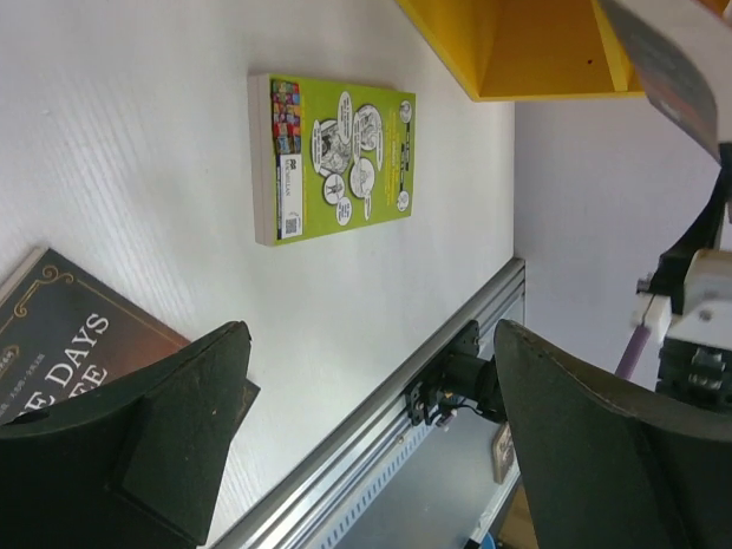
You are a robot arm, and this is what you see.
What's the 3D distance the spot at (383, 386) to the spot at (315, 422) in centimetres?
About 12.6 centimeters apart.

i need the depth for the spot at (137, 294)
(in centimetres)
The camera is 31.3 centimeters from the spot at (137, 294).

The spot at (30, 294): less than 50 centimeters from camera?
yes

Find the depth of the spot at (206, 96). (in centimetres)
It's 32.4 centimeters away.

